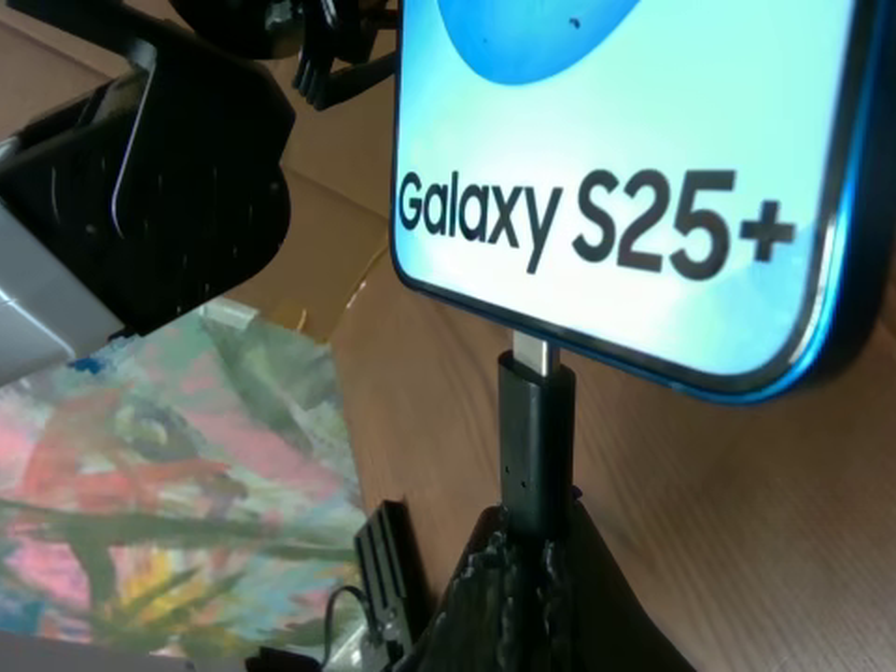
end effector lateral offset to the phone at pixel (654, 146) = right 1.5 centimeters
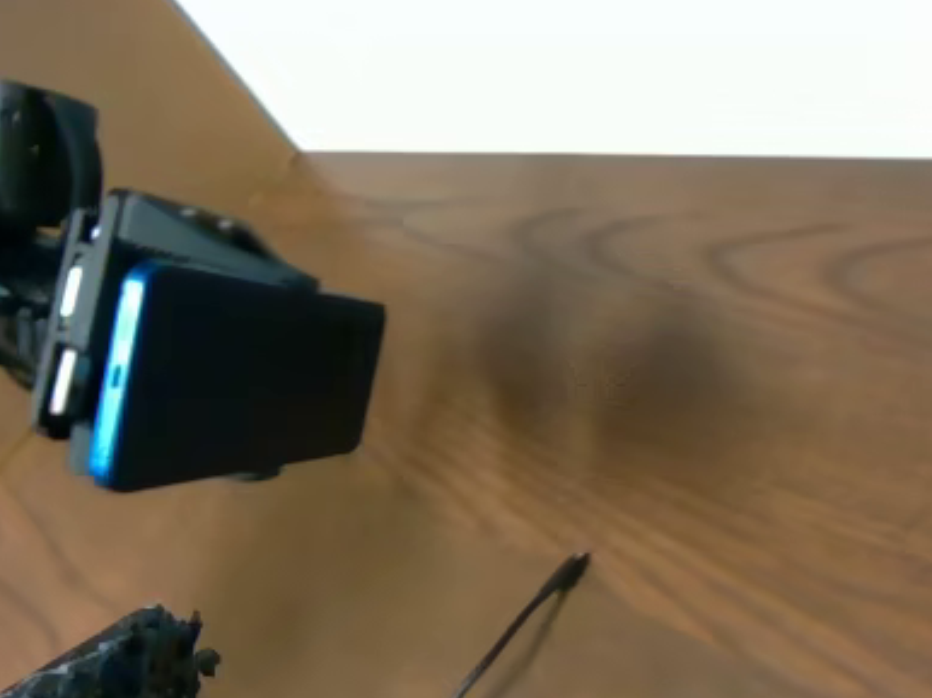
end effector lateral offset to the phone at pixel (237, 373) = left 10.5 centimeters
